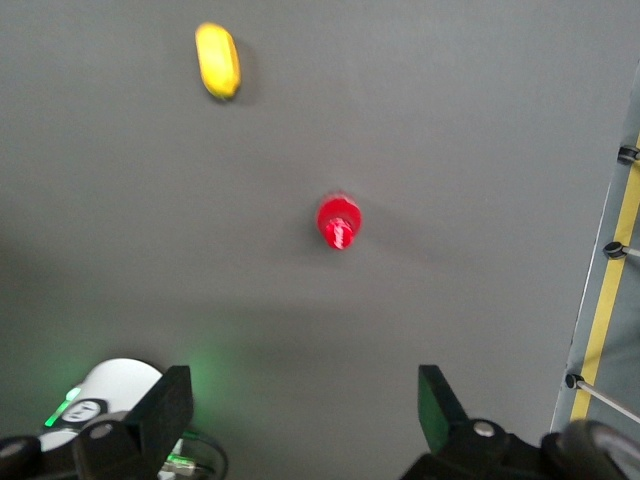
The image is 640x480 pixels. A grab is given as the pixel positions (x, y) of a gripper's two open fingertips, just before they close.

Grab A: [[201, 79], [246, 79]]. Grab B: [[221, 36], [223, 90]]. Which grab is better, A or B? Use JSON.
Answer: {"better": "A", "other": "too_narrow"}

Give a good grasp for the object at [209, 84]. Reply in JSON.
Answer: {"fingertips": [[198, 66], [247, 61]]}

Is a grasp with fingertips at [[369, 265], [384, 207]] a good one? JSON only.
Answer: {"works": false, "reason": "misses"}

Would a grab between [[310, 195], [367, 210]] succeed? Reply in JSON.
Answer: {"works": false, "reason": "misses"}

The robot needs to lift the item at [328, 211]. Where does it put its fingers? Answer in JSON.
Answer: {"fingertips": [[323, 194], [359, 255]]}

